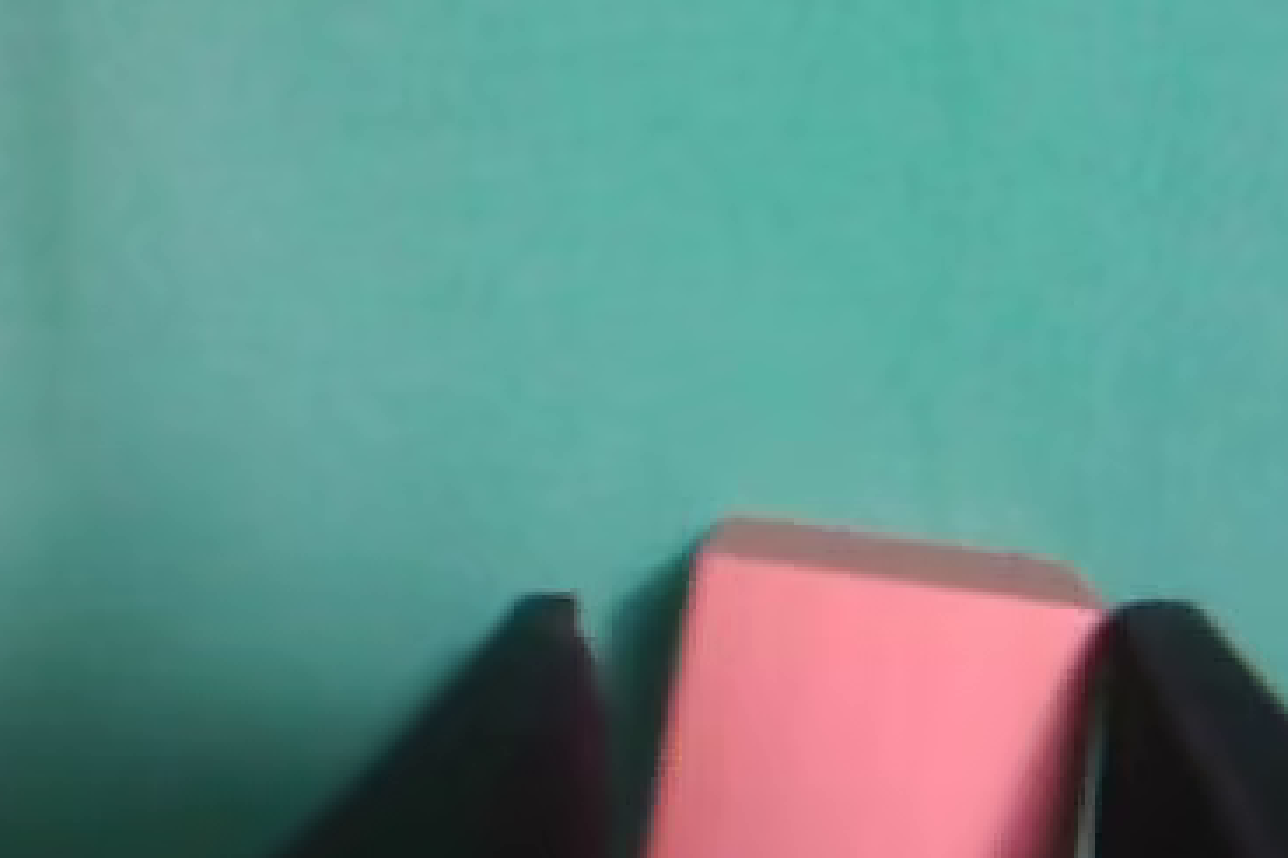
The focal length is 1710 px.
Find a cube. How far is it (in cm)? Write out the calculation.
Pixel: (859, 786)
Opposite edges: (658, 755), (1073, 814)
Size in the image = √((1073 - 658)² + (814 - 755)²) = 419 px
Physical size ≈ 2.9 cm
Depth = focal length × physical size / size in the image = 1710 × 2.9 / 419 = 11.8 cm
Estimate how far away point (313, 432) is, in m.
0.14
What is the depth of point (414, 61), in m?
0.14
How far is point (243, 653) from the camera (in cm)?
14.3
